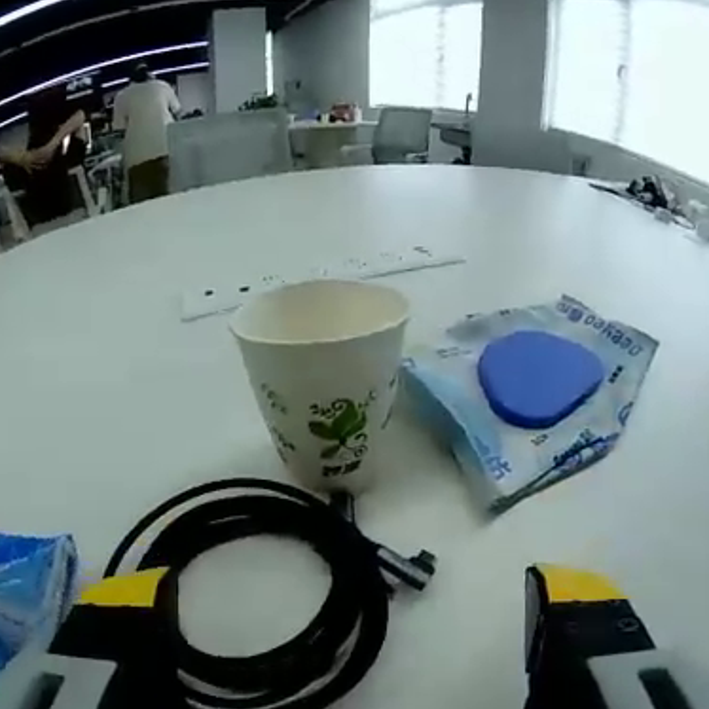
the white paper cup measured width = 58 mm
the white paper cup max extent = 90 mm
sensor-to-blue-lidded wet wipes pack seen at (505, 459) distance = 191 mm
more distant: the white power strip or the white paper cup = The white power strip
